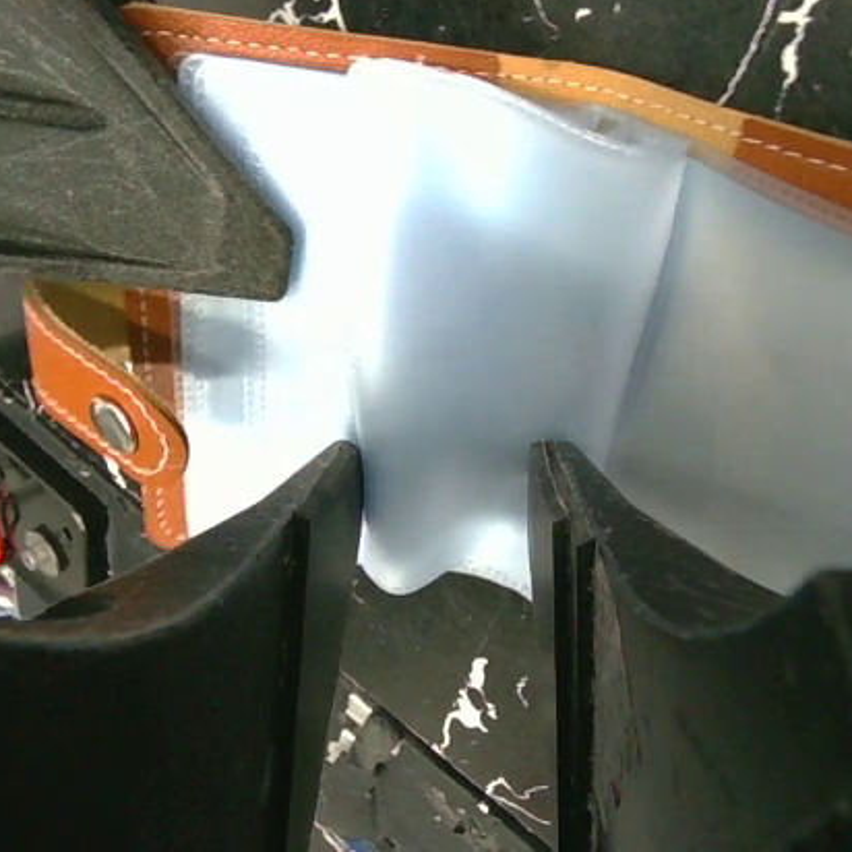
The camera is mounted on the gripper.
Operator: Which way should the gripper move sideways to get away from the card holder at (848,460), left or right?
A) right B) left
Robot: B) left
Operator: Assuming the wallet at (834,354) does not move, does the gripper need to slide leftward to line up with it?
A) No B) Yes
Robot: A) No
